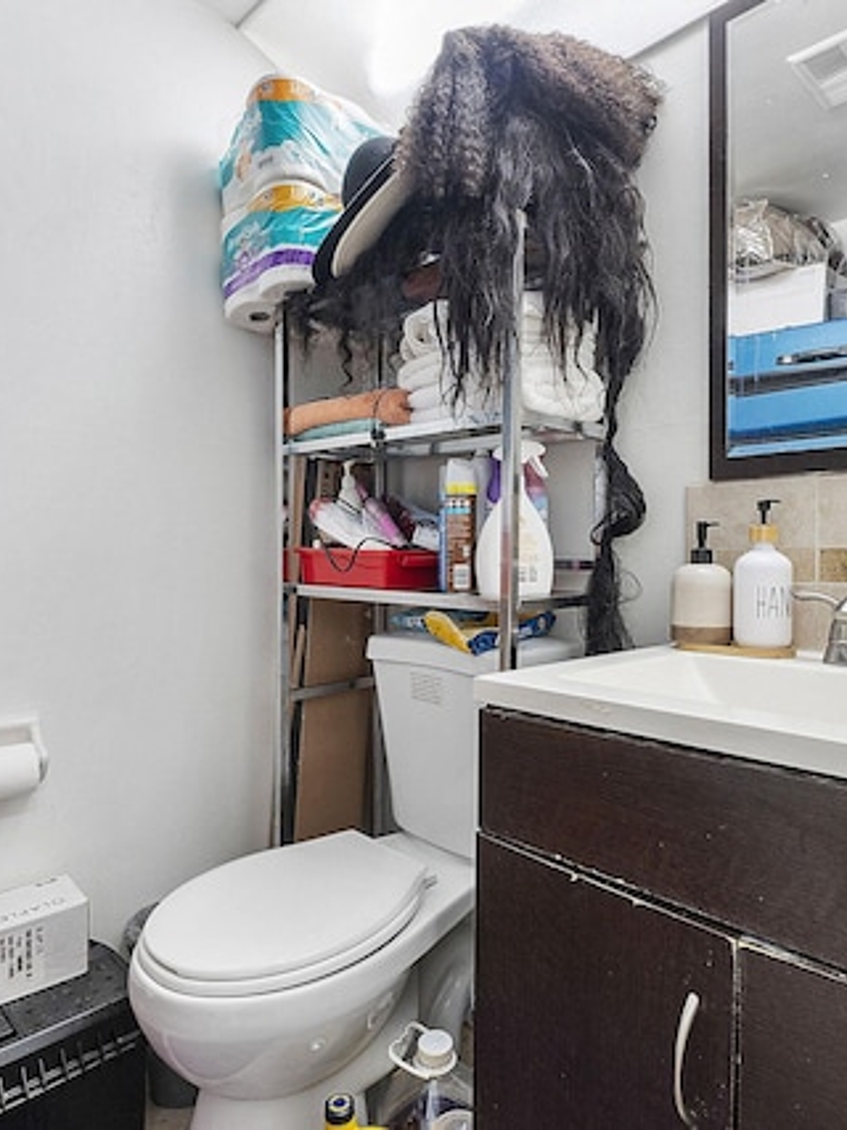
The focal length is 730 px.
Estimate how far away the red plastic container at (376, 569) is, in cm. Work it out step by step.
Opposite edges: (298, 568), (438, 569)
Physical span ≈ 26.6 cm
Span in the image = √((438 - 298)² + (569 - 568)²) = 140 px
Depth = focal length · physical span / span in the image = 730 · 26.6 / 140 = 138.7 cm
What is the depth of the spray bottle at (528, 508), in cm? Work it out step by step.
Opposite edges: (522, 441), (522, 601)
Physical span ≈ 26.7 cm
Span in the image = 601 - 441 = 160 px
Depth = focal length · physical span / span in the image = 730 · 26.7 / 160 = 121.8 cm
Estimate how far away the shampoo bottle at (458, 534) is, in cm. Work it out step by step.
Opposite edges: (459, 458), (457, 593)
Physical span ≈ 23.6 cm
Span in the image = √((459 - 457)² + (593 - 458)²) = 135 px
Depth = focal length · physical span / span in the image = 730 · 23.6 / 135 = 127.6 cm
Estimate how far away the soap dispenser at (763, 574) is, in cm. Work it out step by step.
Opposite edges: (763, 499), (763, 650)
Physical span ≈ 22.7 cm
Span in the image = 650 - 499 = 151 px
Depth = focal length · physical span / span in the image = 730 · 22.7 / 151 = 109.7 cm
